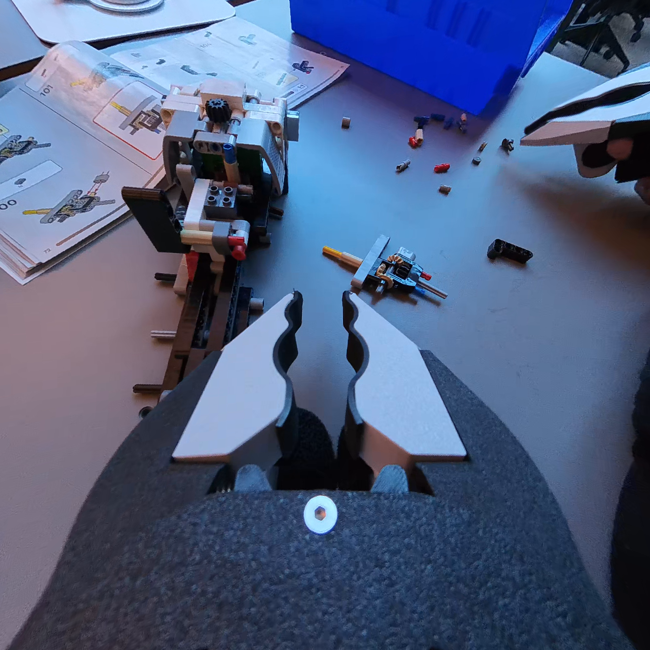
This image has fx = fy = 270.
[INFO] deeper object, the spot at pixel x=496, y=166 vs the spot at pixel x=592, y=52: The spot at pixel x=592, y=52
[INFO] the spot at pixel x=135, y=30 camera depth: 30.7 cm
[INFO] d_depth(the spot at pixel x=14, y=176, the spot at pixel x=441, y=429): 13.3 cm
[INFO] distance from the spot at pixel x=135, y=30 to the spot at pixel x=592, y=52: 388.3 cm
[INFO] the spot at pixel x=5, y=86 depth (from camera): 24.9 cm
